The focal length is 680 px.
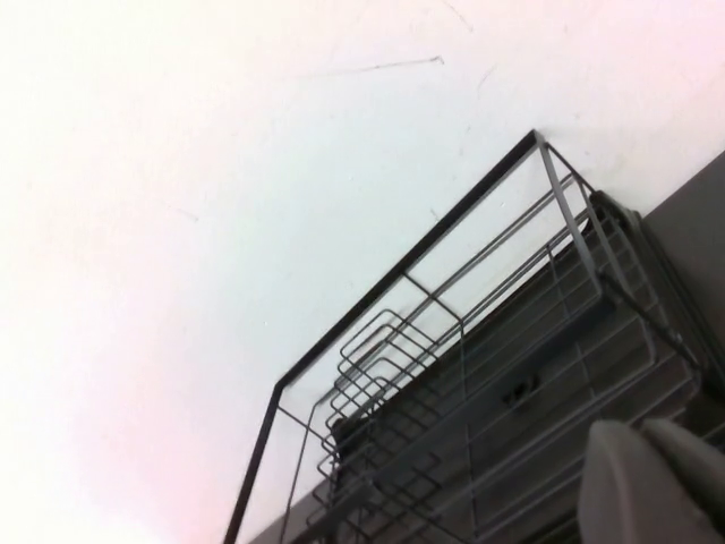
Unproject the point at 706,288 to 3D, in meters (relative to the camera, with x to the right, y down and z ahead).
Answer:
(0.254, 0.005, 0.495)

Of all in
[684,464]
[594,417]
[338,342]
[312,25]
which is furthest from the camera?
[338,342]

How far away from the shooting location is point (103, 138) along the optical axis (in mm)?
661

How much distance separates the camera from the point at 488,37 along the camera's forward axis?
0.58m

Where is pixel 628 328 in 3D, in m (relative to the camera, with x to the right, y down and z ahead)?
(0.208, 0.036, 0.519)

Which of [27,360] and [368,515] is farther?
[27,360]

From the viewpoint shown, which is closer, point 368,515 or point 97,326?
point 368,515

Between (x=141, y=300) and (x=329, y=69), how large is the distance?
13.14 inches

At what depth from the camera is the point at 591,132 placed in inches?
24.15

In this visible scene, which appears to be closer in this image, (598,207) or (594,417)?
(594,417)

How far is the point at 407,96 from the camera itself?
2.024 feet

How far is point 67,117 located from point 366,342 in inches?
14.81

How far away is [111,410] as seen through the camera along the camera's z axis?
0.85 meters

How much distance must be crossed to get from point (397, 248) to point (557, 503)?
0.31m

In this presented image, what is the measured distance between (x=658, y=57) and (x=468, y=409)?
1.193 ft

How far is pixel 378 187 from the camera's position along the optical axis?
663 mm

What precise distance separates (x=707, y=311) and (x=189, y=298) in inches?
19.90

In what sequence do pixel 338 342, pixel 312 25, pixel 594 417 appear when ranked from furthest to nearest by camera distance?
pixel 338 342
pixel 312 25
pixel 594 417

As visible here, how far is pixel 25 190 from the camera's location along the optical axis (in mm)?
696

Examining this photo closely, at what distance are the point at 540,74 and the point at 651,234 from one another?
16.8cm

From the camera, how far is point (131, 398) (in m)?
0.83

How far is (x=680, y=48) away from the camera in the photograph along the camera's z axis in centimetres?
56.9

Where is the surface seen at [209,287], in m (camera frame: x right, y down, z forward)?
(-0.156, 0.007, 0.740)
